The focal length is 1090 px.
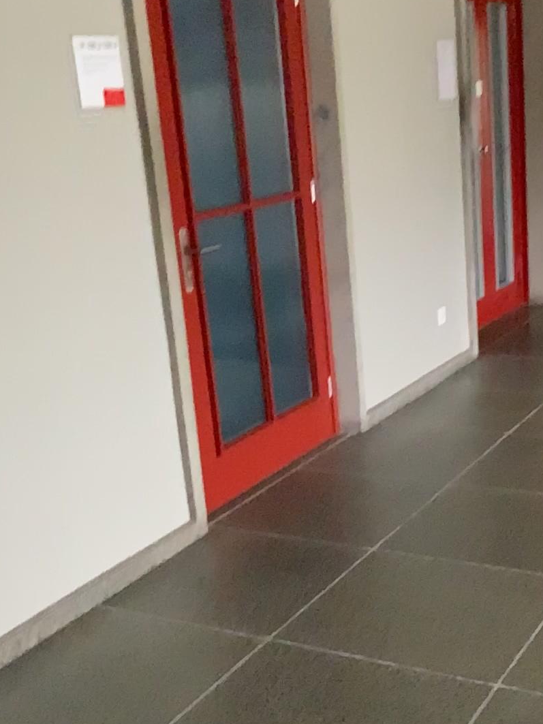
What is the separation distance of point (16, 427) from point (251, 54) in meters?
1.90

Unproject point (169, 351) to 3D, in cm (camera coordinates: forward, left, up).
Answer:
(376, 35, 4)

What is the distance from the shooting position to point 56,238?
3275mm

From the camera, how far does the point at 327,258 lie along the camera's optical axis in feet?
15.6

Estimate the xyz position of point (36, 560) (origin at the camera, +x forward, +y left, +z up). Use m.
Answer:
(3.23, 0.70, -0.59)

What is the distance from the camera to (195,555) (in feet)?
12.1

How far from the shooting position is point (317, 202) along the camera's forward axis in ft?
15.4

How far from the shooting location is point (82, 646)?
311cm

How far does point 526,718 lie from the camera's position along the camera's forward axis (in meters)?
2.54

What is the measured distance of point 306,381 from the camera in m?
4.74

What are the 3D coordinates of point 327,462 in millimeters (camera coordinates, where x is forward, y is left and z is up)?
(4511, -235, -422)

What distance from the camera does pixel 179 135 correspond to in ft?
12.4

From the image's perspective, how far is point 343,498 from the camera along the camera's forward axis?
4067 millimetres

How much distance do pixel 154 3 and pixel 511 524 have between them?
2.12 metres

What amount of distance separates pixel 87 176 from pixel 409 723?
188 centimetres
